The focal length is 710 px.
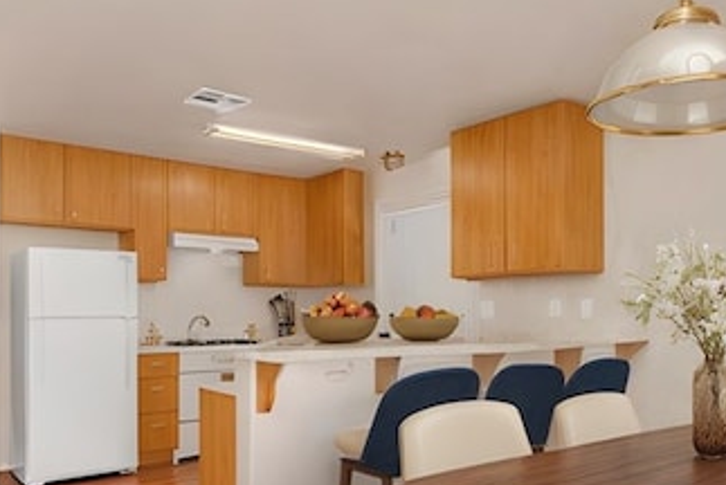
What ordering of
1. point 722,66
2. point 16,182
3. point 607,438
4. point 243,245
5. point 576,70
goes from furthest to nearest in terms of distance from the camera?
point 243,245 → point 16,182 → point 576,70 → point 607,438 → point 722,66

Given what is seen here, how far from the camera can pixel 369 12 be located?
3.02m

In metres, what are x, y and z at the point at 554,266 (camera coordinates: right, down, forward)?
(1.11, 0.14, 4.04)

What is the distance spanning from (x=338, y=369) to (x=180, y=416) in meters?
3.08

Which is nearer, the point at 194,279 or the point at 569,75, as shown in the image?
the point at 569,75

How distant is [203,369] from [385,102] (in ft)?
8.84

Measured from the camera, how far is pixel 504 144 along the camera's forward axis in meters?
4.46

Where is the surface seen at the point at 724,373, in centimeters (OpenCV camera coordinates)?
(96, 35, 180)

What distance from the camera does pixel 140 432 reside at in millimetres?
5296

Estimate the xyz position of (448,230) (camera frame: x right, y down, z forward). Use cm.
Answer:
(68, -8, 556)

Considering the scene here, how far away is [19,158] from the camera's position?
5.15 metres

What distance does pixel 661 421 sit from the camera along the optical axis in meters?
3.71

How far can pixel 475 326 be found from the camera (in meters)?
5.10

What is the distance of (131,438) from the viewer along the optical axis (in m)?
5.13

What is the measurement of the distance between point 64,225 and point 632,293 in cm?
404

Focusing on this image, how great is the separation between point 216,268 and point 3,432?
2.14m

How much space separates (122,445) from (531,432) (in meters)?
3.36

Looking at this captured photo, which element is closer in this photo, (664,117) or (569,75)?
(664,117)

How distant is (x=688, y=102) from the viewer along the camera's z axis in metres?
2.12

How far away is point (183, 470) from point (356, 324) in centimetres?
299

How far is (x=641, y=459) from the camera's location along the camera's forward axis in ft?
5.82

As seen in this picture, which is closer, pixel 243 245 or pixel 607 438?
pixel 607 438

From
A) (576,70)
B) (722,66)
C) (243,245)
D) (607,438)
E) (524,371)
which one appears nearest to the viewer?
(722,66)
